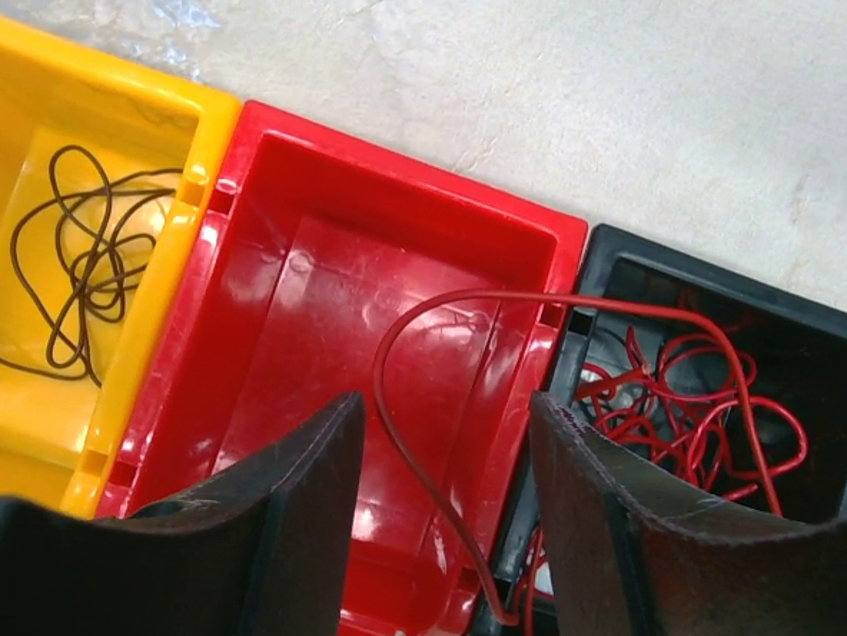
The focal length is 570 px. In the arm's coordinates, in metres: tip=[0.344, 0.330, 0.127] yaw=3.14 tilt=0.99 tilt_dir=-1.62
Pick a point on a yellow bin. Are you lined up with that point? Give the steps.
Yellow bin: pixel (59, 98)
Spot straight below the gripper: (430, 401)
Error right in the picture ~ -0.132 m
Error up in the picture ~ 0.105 m
Picture right, in the arm's axes = (cos(yaw), sin(yaw)) = (cos(3.14), sin(3.14)) = (-1.000, 0.002)
Picture up, in the arm's axes = (-sin(yaw), cos(yaw)) = (-0.002, -1.000)
Move = error right * picture right + error up * picture up = -0.132 * (-1.000, 0.002) + 0.105 * (-0.002, -1.000) = (0.132, -0.105) m
New position = tip + move = (0.344, 0.330) + (0.132, -0.105) = (0.476, 0.225) m
Length of the move = sqrt(0.132**2 + (-0.105)**2) = 0.169 m
Lined up (within 0.02 m)? 0.169 >= 0.02, so no
